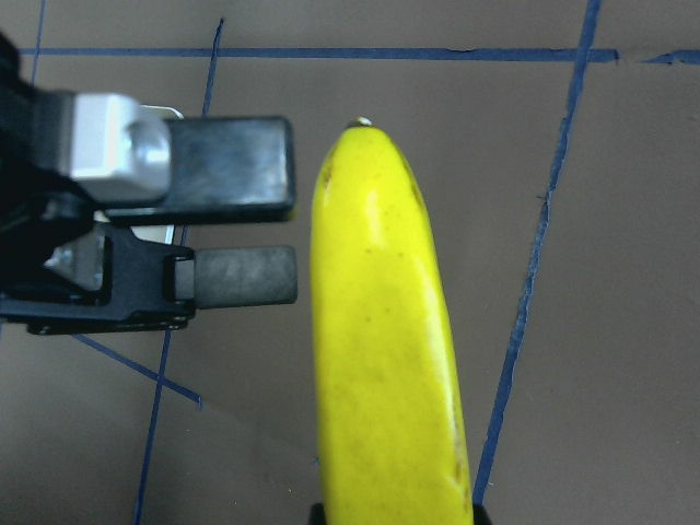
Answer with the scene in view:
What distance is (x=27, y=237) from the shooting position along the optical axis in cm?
12.3

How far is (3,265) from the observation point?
0.437ft

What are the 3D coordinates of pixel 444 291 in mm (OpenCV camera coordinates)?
(81, 27, 437)

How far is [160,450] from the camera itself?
0.62 m

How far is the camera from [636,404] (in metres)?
0.36

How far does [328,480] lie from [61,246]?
95 millimetres

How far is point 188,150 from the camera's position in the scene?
13.4 cm

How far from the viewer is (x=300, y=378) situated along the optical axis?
1.689ft

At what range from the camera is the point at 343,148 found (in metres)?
0.14

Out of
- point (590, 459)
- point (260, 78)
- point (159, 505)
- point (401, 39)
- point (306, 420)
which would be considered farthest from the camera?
point (159, 505)

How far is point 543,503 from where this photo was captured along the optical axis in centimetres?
39.3

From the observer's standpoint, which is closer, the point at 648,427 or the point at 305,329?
the point at 648,427

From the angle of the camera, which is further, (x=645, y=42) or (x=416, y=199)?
(x=645, y=42)

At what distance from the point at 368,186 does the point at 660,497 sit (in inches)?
14.16

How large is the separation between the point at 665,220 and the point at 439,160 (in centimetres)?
17.8

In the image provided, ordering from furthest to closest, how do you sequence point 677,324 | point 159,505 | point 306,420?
1. point 159,505
2. point 306,420
3. point 677,324

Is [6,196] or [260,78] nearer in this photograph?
[6,196]

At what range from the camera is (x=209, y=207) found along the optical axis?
131 mm

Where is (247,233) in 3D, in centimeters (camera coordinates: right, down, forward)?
(-11.4, -3.0, 55.5)

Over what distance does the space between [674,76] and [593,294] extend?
16.3 cm

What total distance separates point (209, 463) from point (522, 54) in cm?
52.7

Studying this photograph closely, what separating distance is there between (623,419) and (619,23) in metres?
0.29

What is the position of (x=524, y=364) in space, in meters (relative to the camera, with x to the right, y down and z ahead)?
(0.138, 0.083, 0.402)
